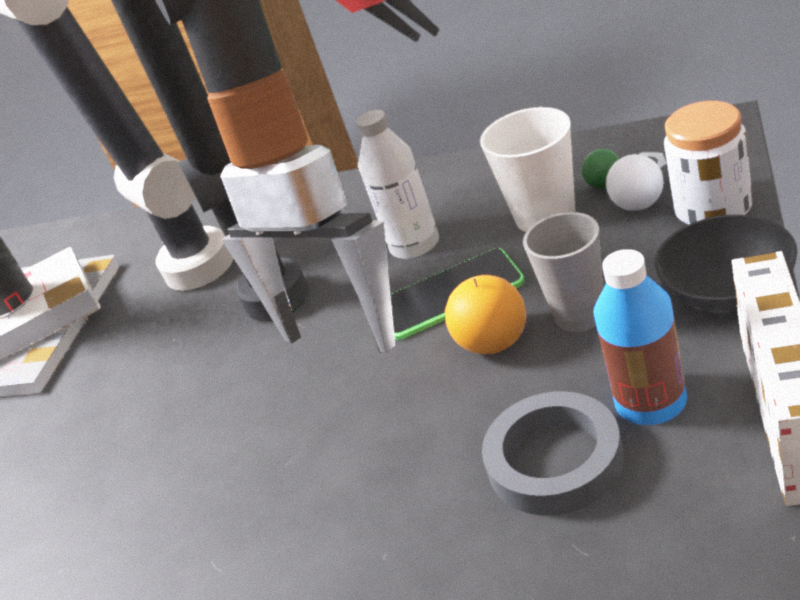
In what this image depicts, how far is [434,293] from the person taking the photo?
1.014 metres

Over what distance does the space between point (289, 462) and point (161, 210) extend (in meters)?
0.356

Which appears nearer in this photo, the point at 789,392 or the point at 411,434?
the point at 789,392

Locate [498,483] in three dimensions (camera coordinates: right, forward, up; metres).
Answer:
(0.076, 0.778, -0.142)

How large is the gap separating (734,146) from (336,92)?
252.0 centimetres

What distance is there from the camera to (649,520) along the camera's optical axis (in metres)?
0.738

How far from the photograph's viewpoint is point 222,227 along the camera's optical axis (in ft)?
3.356

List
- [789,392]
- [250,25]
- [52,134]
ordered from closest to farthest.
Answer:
[250,25], [789,392], [52,134]

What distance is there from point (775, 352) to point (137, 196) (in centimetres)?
68.8

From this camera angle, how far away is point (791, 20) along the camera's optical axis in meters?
2.815

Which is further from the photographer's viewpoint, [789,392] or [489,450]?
[489,450]

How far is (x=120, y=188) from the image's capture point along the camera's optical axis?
1130 millimetres

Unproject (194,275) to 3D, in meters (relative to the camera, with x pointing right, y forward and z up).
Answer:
(-0.235, 1.152, 0.028)

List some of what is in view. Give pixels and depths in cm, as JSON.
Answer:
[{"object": "bottle", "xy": [395, 188], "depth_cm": 103.6}, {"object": "jar", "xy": [708, 161], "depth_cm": 92.6}]

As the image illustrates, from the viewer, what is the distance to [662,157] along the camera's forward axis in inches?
41.76

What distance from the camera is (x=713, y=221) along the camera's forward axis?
927mm

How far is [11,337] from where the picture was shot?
3.710 ft

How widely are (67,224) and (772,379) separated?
102.0 centimetres
